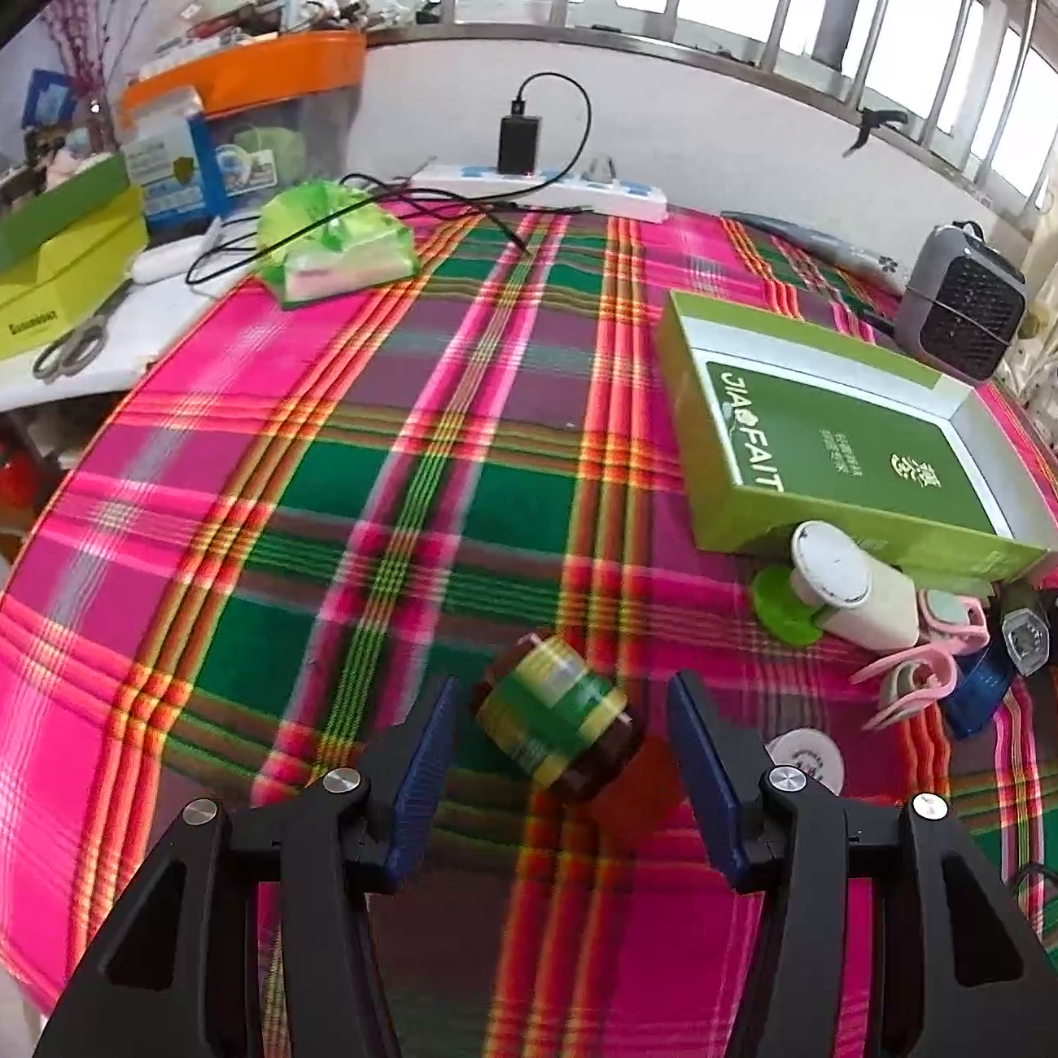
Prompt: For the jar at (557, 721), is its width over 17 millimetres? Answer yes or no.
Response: yes

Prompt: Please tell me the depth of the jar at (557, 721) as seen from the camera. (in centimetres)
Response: roughly 11.7 centimetres

